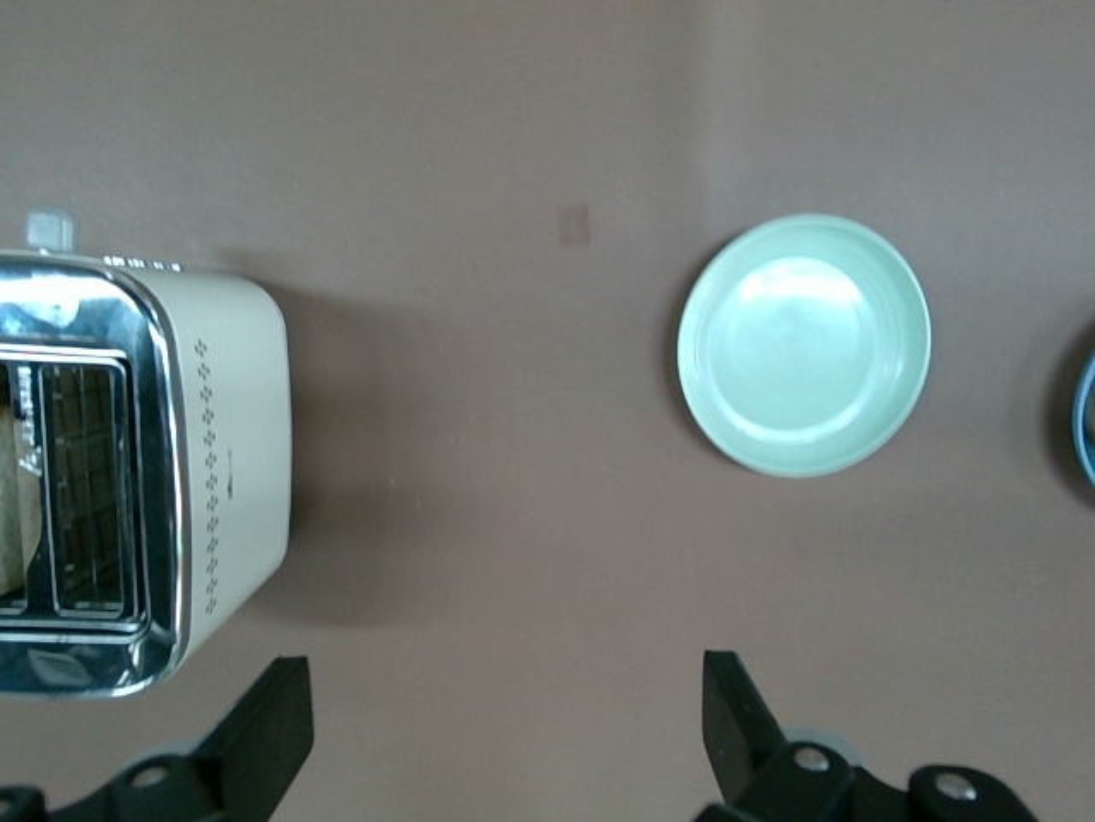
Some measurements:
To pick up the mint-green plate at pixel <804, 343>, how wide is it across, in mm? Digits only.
197
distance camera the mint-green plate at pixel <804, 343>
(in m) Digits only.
0.527
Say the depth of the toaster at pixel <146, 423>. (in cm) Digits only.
34.8
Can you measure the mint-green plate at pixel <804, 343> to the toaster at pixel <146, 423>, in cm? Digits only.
45.7
